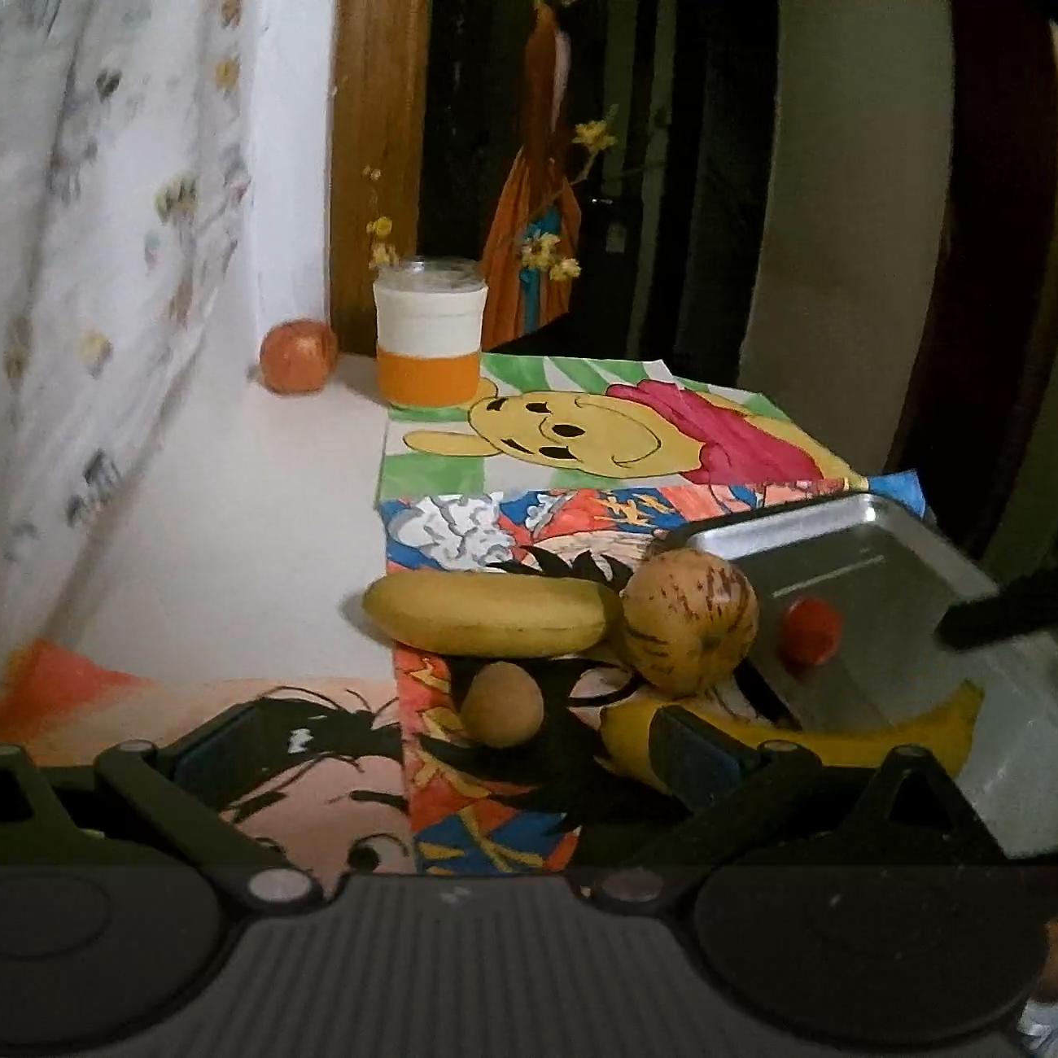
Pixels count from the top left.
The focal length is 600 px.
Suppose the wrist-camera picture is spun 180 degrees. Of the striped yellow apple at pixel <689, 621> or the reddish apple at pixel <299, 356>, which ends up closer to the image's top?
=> the striped yellow apple
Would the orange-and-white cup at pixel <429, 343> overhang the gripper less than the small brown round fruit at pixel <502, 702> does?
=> no
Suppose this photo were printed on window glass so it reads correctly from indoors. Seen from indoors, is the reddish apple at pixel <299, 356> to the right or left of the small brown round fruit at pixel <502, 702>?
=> left
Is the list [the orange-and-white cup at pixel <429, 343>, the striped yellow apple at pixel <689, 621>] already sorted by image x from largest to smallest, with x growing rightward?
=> no
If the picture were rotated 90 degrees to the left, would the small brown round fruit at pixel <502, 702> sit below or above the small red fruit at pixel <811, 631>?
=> below
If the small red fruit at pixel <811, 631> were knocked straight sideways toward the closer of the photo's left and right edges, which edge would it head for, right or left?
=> right
